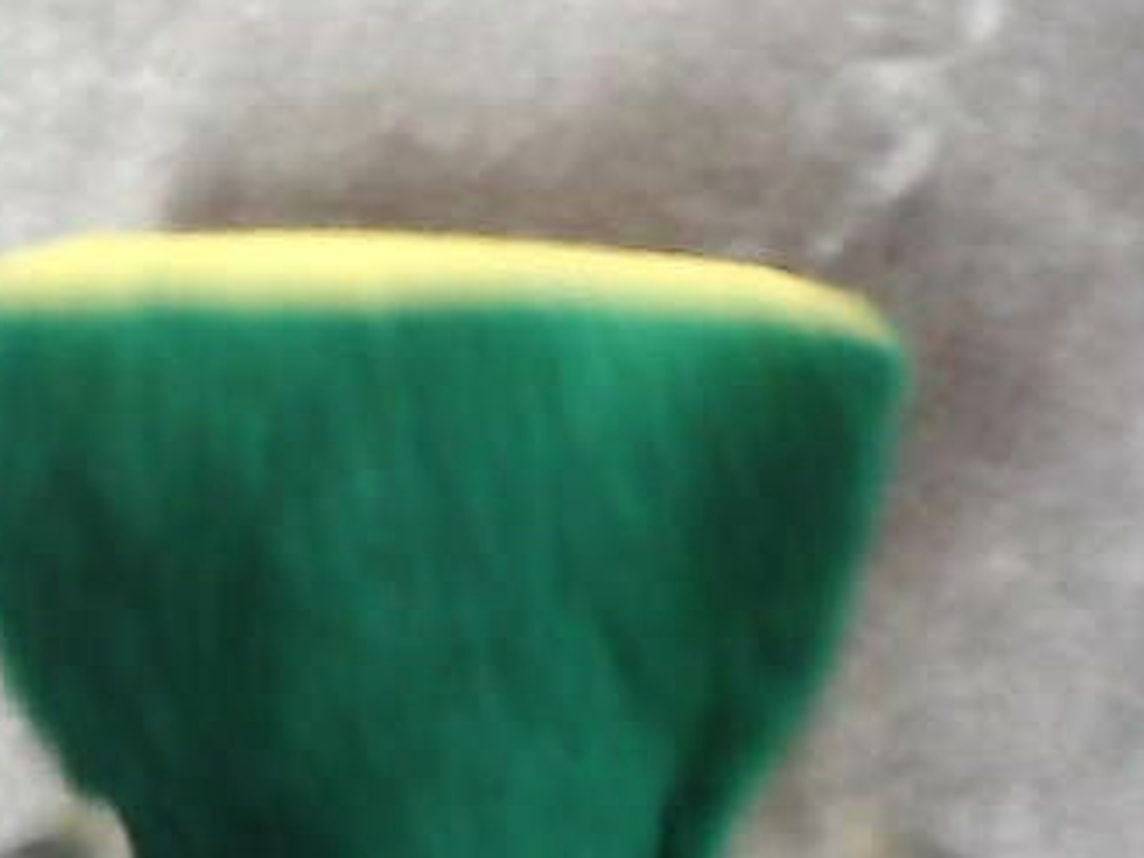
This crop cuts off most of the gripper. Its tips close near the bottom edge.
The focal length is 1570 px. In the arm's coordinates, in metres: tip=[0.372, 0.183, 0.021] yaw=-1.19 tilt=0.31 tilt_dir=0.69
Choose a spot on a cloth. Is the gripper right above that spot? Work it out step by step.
Cloth: pixel (414, 765)
Spot straight below the gripper: (477, 853)
Gap right in the picture ≈ -0.002 m
Gap up in the picture ≈ 0.014 m
Picture right, in the arm's axes = (cos(yaw), sin(yaw)) = (cos(-1.19), sin(-1.19)) = (0.372, -0.928)
Picture up, in the arm's axes = (-sin(yaw), cos(yaw)) = (0.928, 0.372)
Move = gap right × picture right + gap up × picture up = -0.002 × (0.372, -0.928) + 0.014 × (0.928, 0.372) = (0.012, 0.007) m
Goal = tip + move = (0.372, 0.183) + (0.012, 0.007) = (0.384, 0.190) m
Distance to move = √(0.012² + 0.007²) = 0.014 m
Lined up (within 0.02 m)? 0.014 < 0.02, so yes
